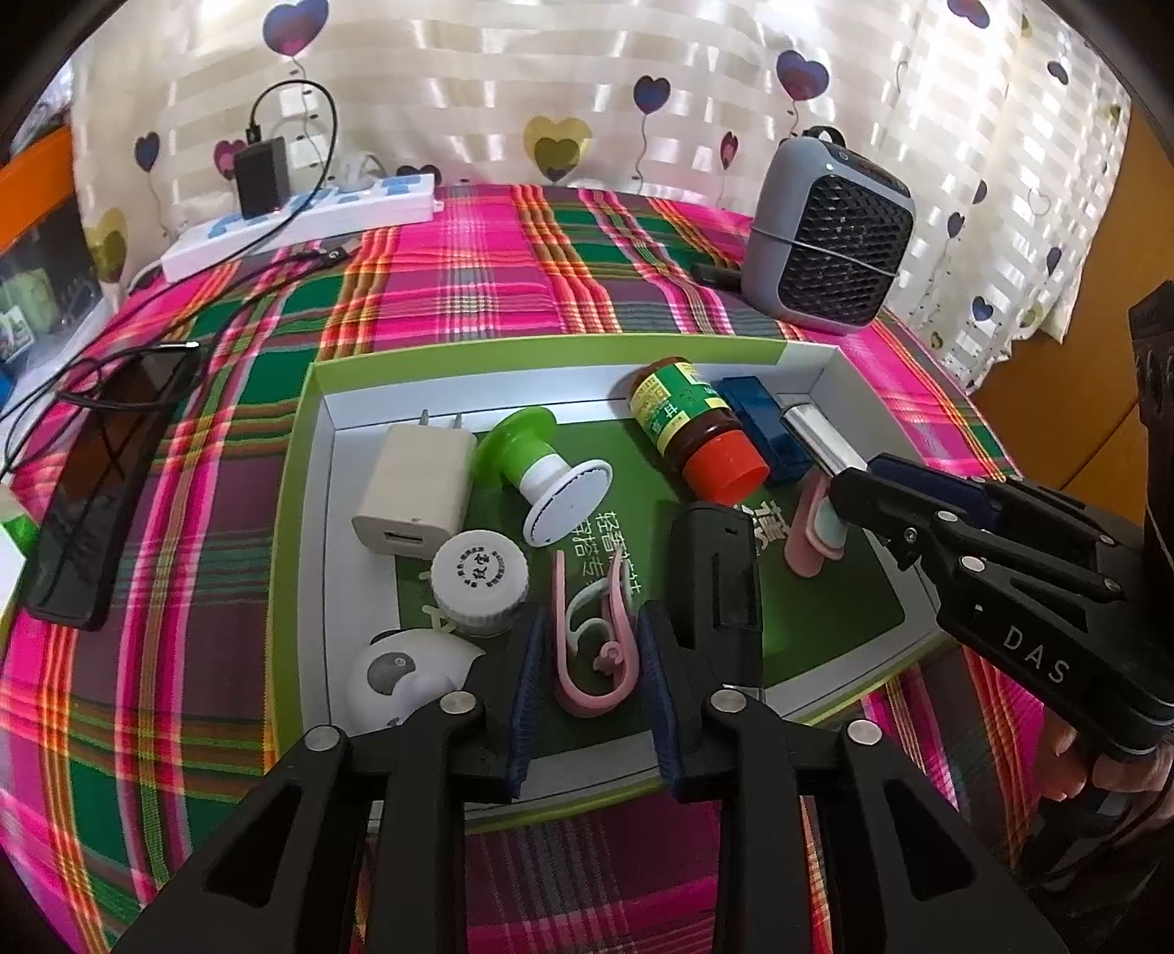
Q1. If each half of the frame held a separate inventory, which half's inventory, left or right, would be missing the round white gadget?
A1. Right

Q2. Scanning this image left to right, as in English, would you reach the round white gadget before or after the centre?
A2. Before

